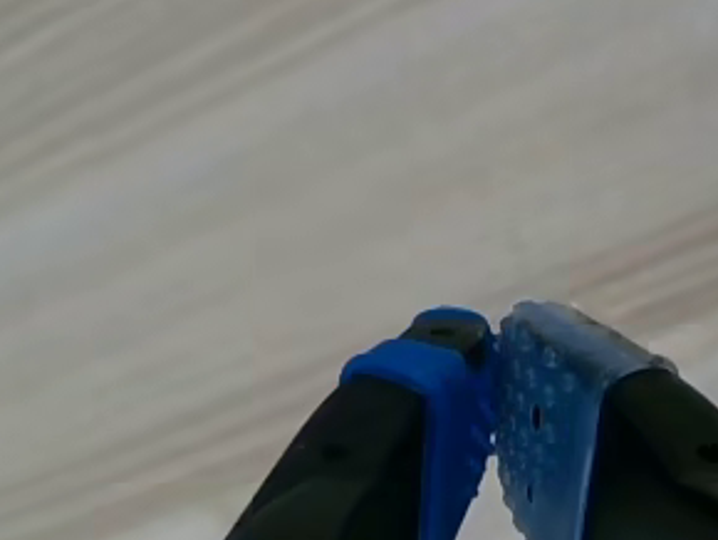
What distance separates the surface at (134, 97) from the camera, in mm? 240 millimetres
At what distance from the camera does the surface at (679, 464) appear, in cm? 8.1 centimetres
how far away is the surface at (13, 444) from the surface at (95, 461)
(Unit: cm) 2.5 centimetres
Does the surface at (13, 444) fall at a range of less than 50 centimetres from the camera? Yes
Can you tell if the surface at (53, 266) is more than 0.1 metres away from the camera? Yes
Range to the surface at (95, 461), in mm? 232 millimetres
